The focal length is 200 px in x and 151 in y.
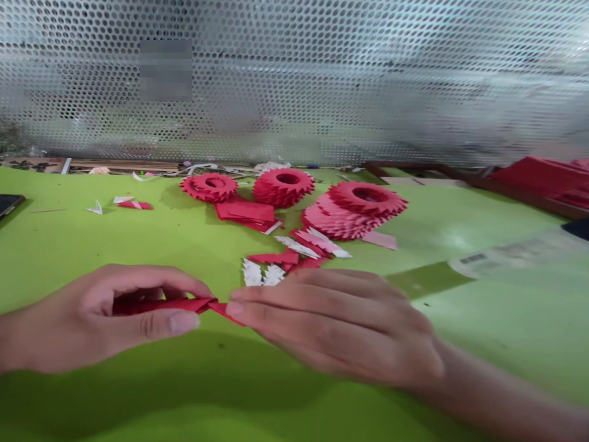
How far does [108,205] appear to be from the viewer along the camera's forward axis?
0.27 metres

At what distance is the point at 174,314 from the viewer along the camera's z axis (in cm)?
10.6

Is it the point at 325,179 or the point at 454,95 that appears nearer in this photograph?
the point at 325,179

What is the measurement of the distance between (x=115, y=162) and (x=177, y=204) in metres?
0.26

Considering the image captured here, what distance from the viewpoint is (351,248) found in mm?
408

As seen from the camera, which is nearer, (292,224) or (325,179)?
(292,224)

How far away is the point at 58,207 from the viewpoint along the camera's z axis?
0.21 metres

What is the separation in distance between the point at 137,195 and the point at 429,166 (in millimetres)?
806

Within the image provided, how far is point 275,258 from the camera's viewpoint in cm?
31.6

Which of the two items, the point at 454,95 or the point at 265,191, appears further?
the point at 454,95

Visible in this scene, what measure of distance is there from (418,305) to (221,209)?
29.8 centimetres

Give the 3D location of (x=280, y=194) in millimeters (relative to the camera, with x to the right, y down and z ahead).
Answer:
(-22, -63, 397)

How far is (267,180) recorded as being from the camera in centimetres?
39.7

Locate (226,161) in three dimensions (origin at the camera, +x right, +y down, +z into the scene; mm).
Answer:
(-164, -219, 546)

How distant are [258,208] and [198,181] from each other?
5.18 inches

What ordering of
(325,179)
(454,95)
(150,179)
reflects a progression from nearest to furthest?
(150,179), (325,179), (454,95)

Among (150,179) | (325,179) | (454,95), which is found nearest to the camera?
(150,179)

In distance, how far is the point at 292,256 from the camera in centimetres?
33.1

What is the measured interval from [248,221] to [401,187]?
411 millimetres

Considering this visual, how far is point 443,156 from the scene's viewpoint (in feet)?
3.79

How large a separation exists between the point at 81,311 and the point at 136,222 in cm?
23.5

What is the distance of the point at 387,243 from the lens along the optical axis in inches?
17.63

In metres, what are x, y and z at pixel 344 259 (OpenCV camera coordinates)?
(0.064, 0.075, 0.378)
